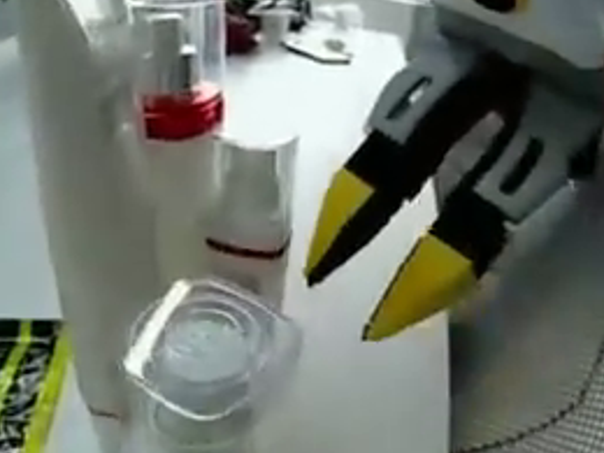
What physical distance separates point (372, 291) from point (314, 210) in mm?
101

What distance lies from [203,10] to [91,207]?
0.269ft

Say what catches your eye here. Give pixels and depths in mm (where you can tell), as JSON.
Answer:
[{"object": "red-collared spray bottle", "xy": [180, 98], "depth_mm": 159}, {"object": "small white bottle", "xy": [249, 226], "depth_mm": 166}, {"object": "clear-capped bottle", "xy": [196, 407]}, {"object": "tall white tube", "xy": [75, 180], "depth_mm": 108}]

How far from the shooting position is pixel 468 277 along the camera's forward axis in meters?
0.172

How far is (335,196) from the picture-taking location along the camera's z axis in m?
0.207

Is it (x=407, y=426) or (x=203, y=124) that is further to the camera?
(x=407, y=426)

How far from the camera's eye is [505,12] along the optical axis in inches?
6.15

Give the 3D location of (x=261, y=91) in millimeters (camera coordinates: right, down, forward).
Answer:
(-48, -191, 677)

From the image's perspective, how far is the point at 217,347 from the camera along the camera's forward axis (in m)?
0.074

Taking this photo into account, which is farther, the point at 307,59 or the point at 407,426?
the point at 307,59

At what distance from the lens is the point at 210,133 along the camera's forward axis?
0.540 ft

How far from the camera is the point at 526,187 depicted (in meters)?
0.170

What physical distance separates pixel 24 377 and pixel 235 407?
177 mm

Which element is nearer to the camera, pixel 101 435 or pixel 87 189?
pixel 87 189

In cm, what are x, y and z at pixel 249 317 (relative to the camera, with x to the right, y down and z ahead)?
(-0.9, 1.5, 8.0)

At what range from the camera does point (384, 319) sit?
0.181 meters

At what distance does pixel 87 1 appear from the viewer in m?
0.096

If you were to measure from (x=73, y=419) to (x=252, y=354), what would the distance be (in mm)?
157
